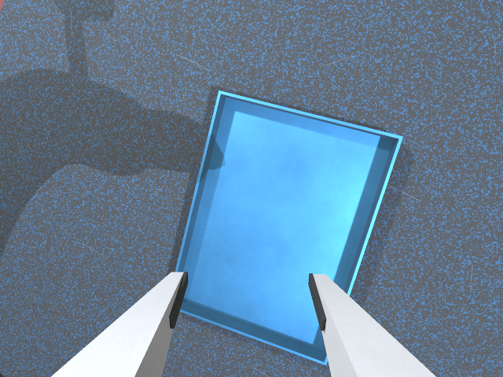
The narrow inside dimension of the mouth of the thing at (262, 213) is 6 inches.
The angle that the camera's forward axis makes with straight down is 12 deg.
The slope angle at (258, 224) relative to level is 0 deg.
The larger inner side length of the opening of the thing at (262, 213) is 8 inches.
